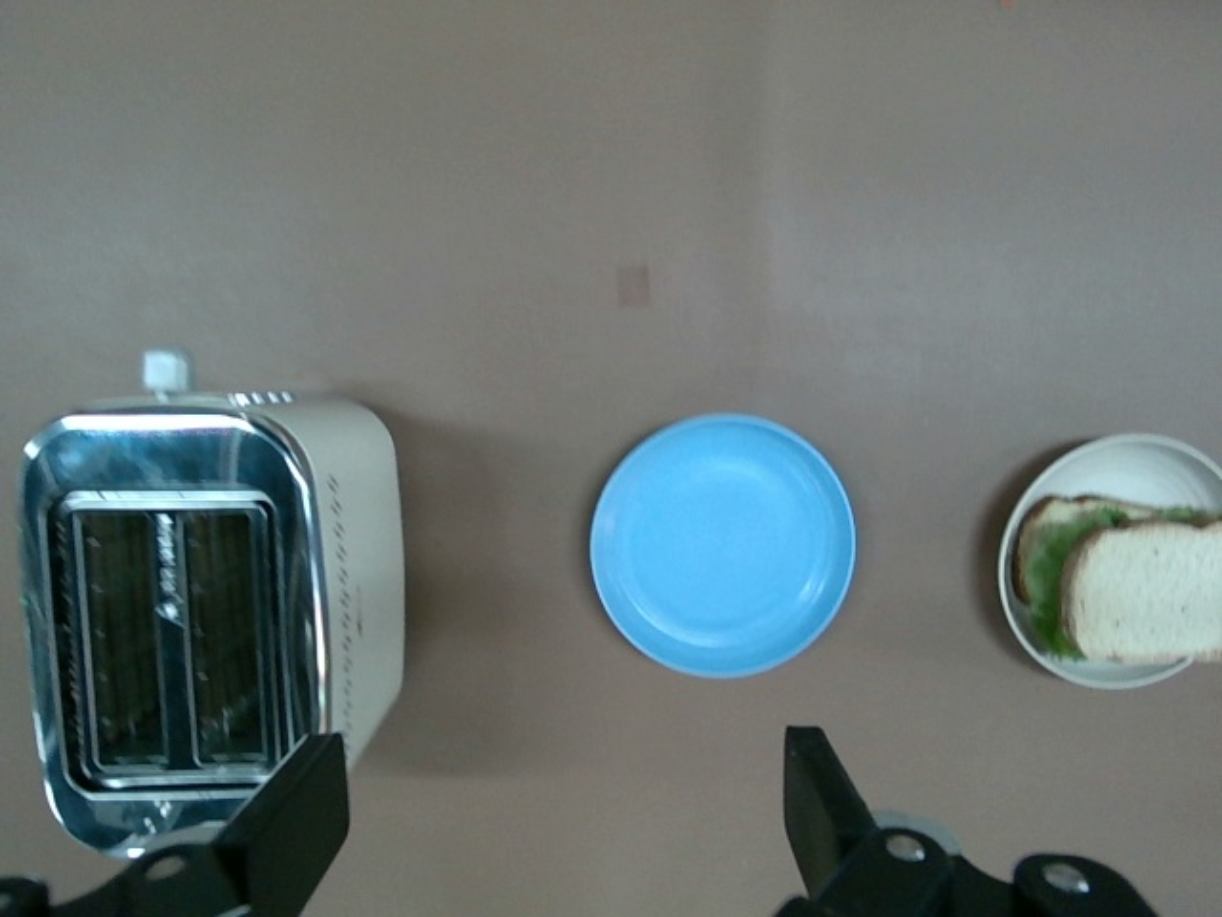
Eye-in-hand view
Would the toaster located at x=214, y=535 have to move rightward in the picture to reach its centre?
yes
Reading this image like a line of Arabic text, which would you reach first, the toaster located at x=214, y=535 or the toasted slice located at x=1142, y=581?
the toasted slice
